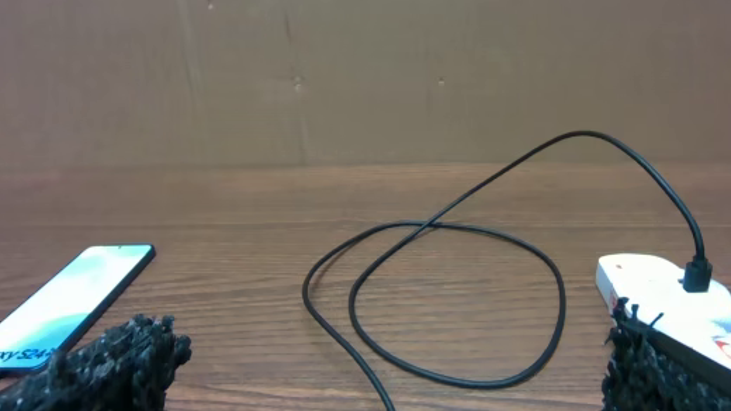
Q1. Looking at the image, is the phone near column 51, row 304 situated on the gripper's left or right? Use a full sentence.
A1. In this image, the phone near column 51, row 304 sits on the gripper's left.

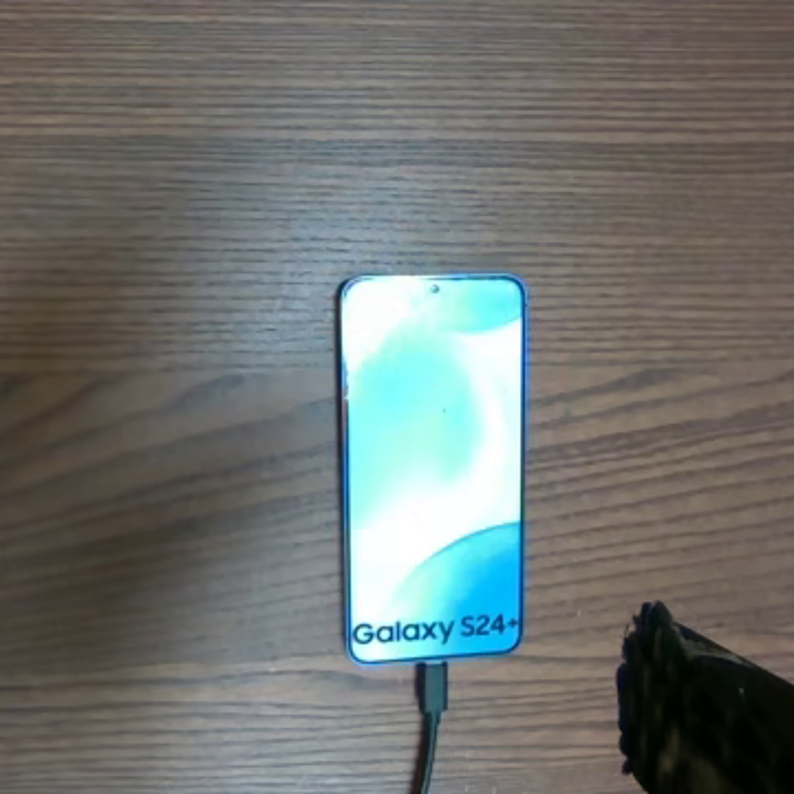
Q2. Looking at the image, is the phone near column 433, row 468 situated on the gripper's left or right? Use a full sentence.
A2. In this image, the phone near column 433, row 468 sits on the gripper's right.

